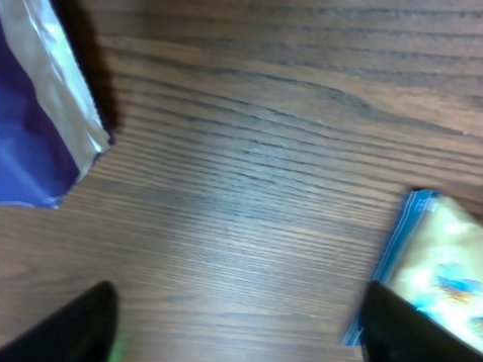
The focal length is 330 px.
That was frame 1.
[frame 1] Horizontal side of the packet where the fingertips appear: right
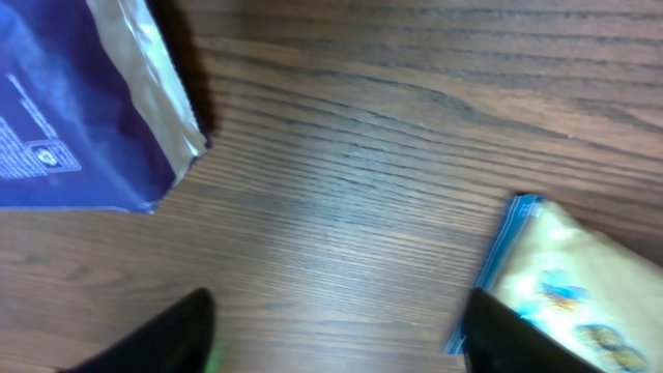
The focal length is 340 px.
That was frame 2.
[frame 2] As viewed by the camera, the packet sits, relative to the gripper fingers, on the left.
